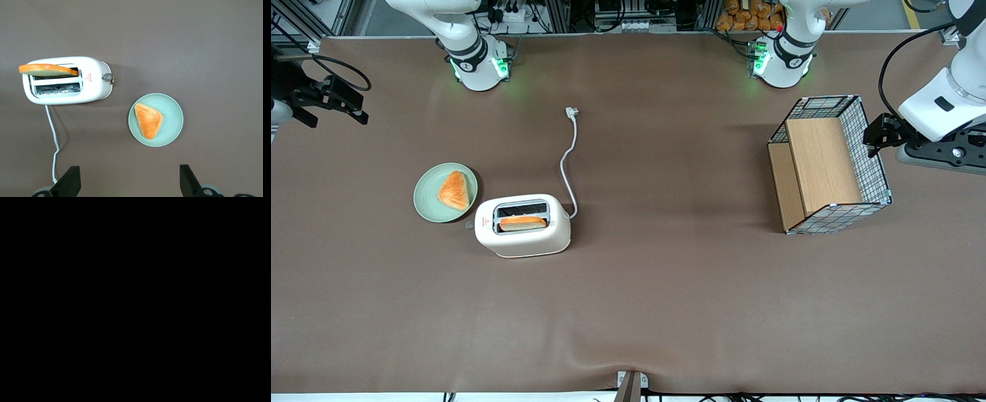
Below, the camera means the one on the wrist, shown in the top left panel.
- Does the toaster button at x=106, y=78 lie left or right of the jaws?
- Left
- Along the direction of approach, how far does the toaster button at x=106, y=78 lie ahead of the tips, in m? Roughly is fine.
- 0.34 m
